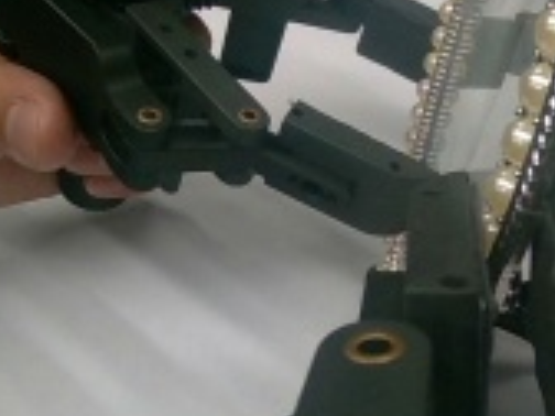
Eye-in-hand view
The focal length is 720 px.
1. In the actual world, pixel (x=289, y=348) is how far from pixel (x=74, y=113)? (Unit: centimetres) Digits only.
8.9
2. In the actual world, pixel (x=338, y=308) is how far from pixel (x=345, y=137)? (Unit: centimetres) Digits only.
7.1
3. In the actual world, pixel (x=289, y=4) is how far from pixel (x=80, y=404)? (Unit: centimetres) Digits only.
13.4
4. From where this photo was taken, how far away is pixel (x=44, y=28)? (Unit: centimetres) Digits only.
18.5
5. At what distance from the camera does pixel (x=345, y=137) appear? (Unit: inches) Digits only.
7.0
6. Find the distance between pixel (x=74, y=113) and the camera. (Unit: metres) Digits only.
0.205
